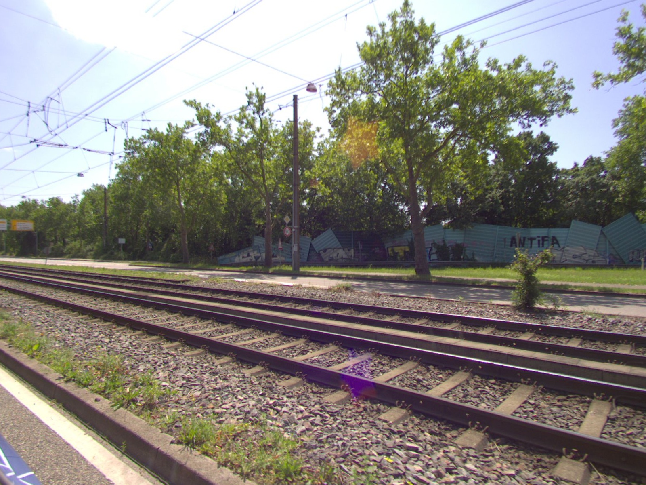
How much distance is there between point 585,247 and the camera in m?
40.1

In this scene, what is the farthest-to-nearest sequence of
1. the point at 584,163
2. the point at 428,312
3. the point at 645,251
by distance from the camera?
1. the point at 584,163
2. the point at 645,251
3. the point at 428,312

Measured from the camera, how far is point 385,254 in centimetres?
4520

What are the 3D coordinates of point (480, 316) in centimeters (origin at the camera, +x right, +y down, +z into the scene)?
(349, 159, 908)

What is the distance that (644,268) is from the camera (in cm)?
3195

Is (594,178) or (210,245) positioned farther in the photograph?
(210,245)

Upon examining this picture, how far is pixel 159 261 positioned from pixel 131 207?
404 inches

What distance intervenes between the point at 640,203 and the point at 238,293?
48306 millimetres

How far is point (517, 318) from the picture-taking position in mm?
8768

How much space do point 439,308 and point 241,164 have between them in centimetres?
2053

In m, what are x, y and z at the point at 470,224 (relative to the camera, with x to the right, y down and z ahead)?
(15.36, -1.85, 42.59)

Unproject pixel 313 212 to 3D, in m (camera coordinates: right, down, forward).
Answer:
(-1.11, -3.39, 47.24)

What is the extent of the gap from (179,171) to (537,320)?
29.0 meters

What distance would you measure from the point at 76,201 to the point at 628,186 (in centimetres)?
8221

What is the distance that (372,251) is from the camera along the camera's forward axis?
4559 centimetres

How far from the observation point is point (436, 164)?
849 inches

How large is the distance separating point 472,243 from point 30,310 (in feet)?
131

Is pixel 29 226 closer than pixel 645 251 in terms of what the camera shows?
No

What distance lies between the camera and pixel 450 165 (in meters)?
23.6

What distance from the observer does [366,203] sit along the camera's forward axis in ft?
143

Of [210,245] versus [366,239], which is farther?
[210,245]

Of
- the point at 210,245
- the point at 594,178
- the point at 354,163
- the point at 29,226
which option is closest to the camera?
the point at 354,163

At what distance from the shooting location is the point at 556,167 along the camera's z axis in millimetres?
45344
